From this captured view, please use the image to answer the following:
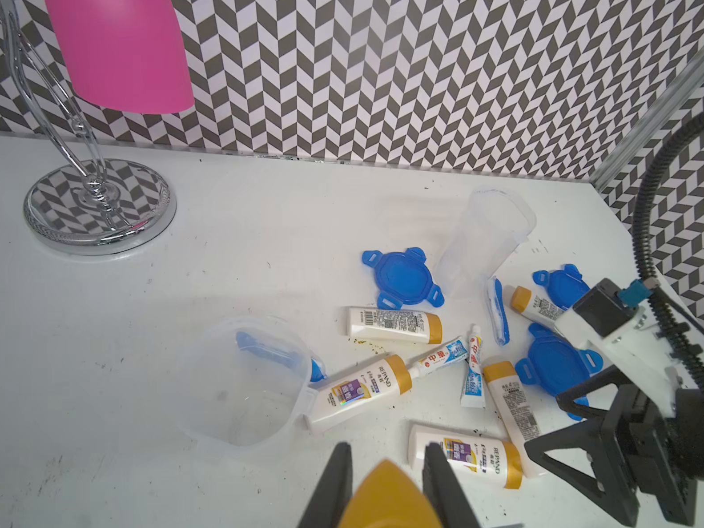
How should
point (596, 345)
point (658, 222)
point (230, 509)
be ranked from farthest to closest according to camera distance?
point (658, 222) > point (230, 509) > point (596, 345)

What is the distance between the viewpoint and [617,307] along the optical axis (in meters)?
0.193

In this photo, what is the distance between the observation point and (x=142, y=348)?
0.328 metres

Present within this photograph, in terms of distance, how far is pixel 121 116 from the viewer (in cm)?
49.4

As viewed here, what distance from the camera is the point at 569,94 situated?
1.877 feet

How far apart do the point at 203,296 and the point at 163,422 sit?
134mm

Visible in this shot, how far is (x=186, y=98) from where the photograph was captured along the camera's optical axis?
281 millimetres

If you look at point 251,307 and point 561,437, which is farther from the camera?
point 251,307

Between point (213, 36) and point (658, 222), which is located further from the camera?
point (658, 222)

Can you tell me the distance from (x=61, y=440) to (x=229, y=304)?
17.6 cm

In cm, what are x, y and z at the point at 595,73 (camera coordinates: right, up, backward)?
(45.7, 33.5, -55.0)

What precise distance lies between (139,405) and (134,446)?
0.034m

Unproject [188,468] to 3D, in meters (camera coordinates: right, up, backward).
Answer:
(-0.147, -0.174, -0.271)

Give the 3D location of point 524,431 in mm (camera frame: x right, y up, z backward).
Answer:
(195, -176, -313)

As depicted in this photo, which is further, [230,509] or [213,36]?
[213,36]

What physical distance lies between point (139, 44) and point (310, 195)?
0.280 meters

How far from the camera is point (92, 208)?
399 mm

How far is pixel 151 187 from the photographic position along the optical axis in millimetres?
436

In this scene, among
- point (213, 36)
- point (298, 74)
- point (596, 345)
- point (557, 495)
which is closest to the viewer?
point (596, 345)

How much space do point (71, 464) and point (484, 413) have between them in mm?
407

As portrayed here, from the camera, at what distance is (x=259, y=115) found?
0.520m

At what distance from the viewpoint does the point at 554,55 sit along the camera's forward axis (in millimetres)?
519

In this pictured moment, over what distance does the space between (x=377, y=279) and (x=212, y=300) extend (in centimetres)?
21.2
